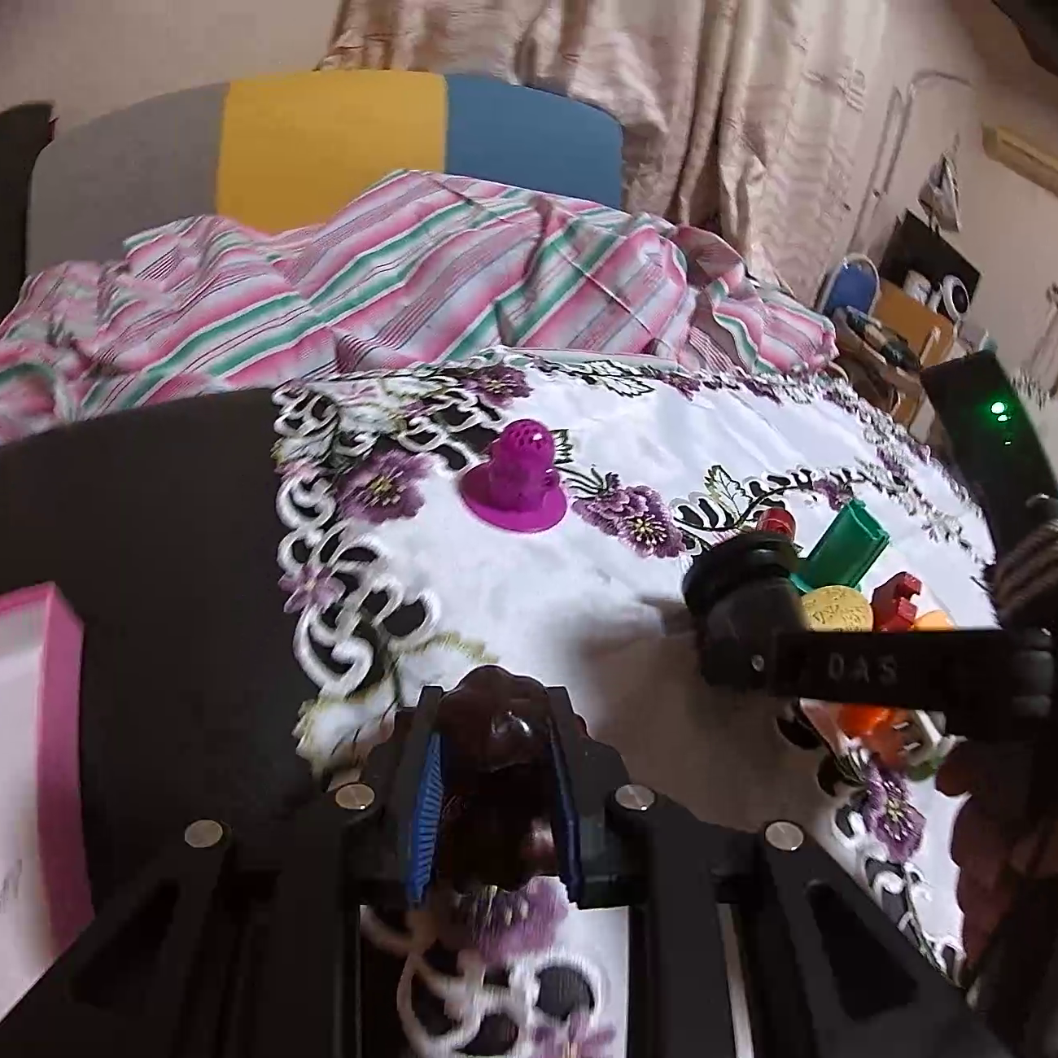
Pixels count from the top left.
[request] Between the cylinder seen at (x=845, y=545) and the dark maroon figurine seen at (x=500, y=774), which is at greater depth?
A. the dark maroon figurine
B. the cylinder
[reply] B.
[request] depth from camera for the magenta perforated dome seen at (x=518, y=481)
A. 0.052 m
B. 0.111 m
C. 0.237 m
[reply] C.
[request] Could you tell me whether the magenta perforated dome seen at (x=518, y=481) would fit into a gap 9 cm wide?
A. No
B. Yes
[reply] B.
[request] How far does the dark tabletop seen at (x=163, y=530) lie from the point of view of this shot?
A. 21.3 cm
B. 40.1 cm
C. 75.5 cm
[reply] A.
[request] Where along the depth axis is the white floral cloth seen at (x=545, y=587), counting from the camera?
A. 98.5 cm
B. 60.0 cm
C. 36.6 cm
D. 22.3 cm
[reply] D.
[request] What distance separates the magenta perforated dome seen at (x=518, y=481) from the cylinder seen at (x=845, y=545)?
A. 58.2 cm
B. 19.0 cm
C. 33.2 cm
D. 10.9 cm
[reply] B.
